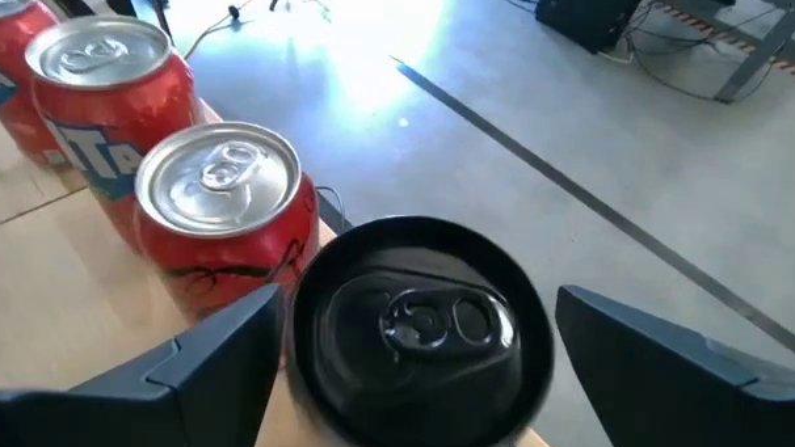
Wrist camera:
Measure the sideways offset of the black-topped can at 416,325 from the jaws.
Left 0.2in.
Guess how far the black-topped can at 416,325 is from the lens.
3.5in.
